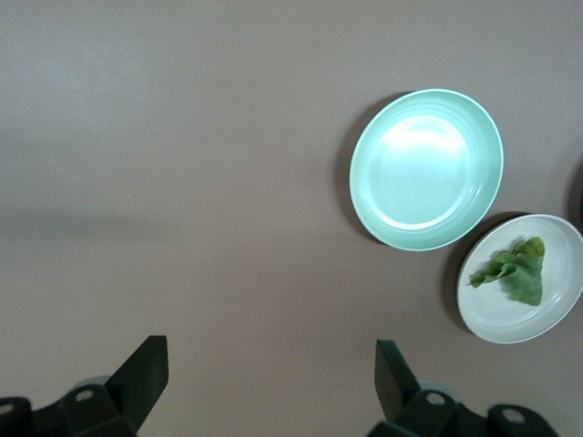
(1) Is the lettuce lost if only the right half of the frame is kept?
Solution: no
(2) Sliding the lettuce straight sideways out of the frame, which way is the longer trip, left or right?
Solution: left
